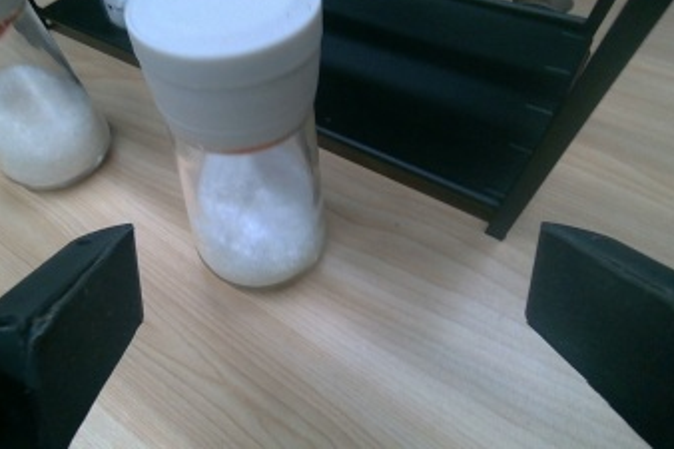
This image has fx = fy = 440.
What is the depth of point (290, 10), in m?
0.12
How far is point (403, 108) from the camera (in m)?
0.27
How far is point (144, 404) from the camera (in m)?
0.19
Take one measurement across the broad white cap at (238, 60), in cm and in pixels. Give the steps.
Actual size: about 5.1 cm
Opposite edges: (140, 60), (318, 60)
Apparent size = 318 - 140 = 178 px
